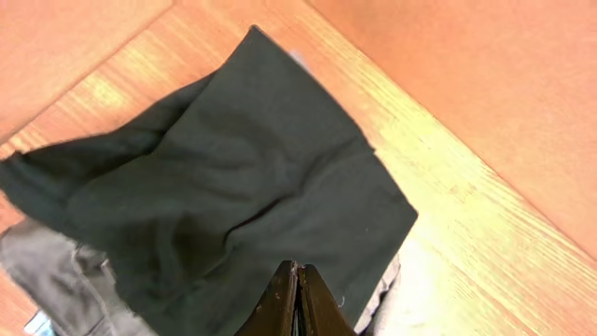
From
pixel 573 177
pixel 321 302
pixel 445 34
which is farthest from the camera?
pixel 573 177

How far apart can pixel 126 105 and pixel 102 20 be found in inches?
4.70

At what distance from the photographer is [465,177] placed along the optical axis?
1.540ft

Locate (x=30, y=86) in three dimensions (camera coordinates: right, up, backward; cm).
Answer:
(-31.6, 9.7, -35.2)

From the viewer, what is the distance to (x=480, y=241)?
0.455m

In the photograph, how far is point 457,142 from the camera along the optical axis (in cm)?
47.7

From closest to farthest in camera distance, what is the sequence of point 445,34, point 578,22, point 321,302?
1. point 321,302
2. point 578,22
3. point 445,34

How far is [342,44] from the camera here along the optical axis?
46.4 centimetres

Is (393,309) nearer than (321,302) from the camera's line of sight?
No

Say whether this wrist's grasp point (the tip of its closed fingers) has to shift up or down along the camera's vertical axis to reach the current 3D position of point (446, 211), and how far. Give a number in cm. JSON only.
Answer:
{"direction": "down", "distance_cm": 3.0}

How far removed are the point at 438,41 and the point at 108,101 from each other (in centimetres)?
41.2

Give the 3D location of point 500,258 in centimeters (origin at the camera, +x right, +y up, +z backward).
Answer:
(30.5, -13.6, -45.7)

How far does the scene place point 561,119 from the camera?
0.346 m

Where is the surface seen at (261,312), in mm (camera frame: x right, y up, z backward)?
(-8, -29, -62)

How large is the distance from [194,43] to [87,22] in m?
0.130

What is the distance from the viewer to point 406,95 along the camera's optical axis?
0.472 meters

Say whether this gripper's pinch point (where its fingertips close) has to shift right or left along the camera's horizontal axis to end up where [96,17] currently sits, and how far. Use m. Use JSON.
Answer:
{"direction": "left", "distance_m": 0.259}

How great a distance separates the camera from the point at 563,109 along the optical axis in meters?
0.336

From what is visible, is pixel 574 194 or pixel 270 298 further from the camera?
pixel 574 194

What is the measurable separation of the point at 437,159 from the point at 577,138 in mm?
162

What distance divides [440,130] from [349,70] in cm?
17.2

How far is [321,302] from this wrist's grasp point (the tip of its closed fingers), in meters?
0.030

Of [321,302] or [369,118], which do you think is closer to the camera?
[321,302]

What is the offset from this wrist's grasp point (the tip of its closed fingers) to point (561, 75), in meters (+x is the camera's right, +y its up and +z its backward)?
(0.271, 0.131, -0.215)

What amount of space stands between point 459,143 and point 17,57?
1.985ft

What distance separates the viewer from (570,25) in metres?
0.274

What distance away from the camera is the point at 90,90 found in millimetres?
367
